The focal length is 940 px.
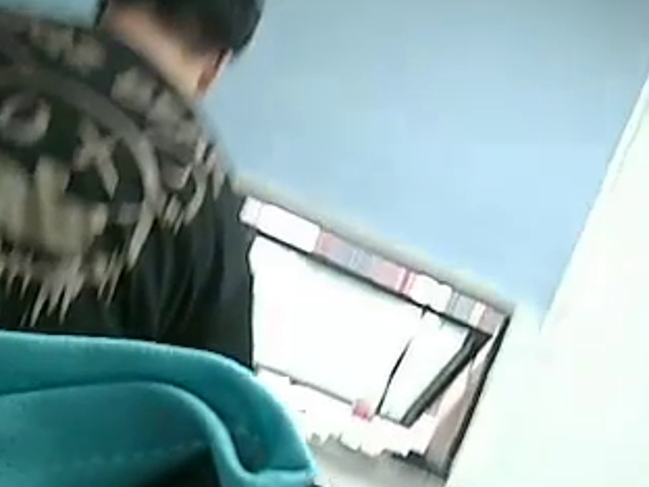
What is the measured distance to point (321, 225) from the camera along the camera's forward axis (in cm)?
192.8

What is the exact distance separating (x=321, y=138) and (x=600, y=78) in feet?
2.117

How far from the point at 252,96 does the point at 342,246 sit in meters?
0.349

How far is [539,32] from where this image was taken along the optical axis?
6.921ft

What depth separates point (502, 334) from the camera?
1985 millimetres

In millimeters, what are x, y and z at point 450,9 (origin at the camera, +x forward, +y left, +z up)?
(2058, -261, 486)

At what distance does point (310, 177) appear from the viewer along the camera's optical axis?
6.336 ft

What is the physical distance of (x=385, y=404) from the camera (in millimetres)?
1500

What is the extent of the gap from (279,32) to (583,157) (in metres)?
0.707

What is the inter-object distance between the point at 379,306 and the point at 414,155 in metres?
0.568

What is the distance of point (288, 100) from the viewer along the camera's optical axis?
1.939 meters

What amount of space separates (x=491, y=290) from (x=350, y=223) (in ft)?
1.097

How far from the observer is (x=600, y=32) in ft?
7.053

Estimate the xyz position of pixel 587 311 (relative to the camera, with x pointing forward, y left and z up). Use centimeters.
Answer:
(204.7, -55.7, -14.6)

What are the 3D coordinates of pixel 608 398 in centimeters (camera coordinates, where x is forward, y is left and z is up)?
(203.2, -60.1, -33.0)

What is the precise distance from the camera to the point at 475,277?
199.8cm

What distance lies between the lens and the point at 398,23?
2022mm
